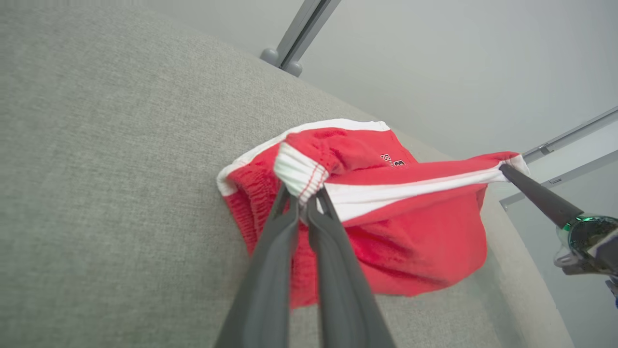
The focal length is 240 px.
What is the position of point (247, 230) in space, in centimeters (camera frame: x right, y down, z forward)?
(-3.7, 3.8, 14.3)

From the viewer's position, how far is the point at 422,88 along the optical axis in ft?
2.235

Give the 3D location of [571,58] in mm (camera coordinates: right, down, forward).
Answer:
(721, -302, 611)

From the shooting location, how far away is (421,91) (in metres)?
0.690

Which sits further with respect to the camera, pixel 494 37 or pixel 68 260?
pixel 494 37

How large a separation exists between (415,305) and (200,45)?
0.304m

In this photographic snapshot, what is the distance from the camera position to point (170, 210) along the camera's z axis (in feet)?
0.424

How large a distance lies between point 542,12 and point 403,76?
0.330m

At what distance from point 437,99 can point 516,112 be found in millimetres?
318

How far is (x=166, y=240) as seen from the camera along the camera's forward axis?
0.121m

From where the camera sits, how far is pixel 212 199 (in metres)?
0.146

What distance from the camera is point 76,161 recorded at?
11.7 centimetres

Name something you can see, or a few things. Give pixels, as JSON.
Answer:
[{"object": "garment", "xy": [410, 242]}]

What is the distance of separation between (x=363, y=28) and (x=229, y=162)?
1.694ft

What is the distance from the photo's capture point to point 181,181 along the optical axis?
0.141 m

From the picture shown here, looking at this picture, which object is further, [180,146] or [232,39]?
[232,39]

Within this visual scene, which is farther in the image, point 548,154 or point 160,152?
point 548,154

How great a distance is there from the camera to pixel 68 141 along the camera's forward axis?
0.119 meters
